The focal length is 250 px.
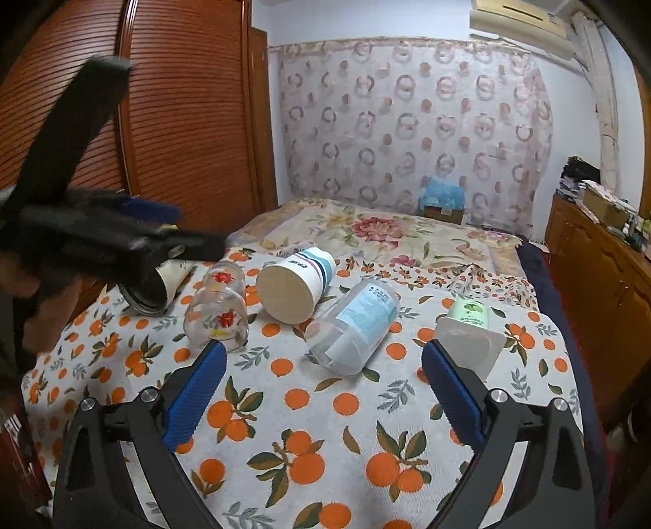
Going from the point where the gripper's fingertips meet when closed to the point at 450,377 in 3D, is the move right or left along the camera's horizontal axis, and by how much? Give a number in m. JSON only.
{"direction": "right", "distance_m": 0.047}

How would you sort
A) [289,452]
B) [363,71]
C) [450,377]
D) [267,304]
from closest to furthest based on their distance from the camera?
[450,377] < [289,452] < [267,304] < [363,71]

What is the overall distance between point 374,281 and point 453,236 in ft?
3.53

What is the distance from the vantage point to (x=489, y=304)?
10.92 inches

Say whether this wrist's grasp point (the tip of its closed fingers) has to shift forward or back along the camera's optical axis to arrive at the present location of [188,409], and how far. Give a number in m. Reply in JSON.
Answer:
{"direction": "back", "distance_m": 0.058}

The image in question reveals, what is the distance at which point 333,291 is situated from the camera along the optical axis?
1.059 ft

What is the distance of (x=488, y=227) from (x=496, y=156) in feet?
1.91

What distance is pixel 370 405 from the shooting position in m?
0.18

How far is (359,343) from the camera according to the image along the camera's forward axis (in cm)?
18.6

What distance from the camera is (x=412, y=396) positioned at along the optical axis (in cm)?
18.6

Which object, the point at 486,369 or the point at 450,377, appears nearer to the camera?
the point at 450,377

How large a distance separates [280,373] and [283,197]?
234.6 cm

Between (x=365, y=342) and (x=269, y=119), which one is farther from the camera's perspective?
(x=269, y=119)

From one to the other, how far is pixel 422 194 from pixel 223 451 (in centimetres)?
210.0

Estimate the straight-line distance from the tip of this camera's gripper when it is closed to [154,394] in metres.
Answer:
0.09

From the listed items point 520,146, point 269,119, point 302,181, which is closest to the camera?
point 520,146

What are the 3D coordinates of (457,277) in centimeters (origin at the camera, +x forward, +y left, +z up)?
(74.9, -44.3, -0.9)

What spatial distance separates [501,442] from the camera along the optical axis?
0.144 feet

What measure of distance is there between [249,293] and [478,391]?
11.82 inches

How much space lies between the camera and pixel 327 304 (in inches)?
11.87

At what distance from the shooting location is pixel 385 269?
87.1 cm

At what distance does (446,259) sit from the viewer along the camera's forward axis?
0.92m

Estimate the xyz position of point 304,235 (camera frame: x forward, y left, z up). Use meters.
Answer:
(1.115, 0.088, 0.176)

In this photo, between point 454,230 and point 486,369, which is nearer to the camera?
point 486,369

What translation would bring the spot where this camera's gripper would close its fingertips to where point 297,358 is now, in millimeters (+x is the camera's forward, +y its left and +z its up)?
(103, 27, -44)

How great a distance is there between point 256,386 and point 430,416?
0.500 feet

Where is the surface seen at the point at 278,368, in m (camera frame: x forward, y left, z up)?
(0.222, 0.042, -0.087)
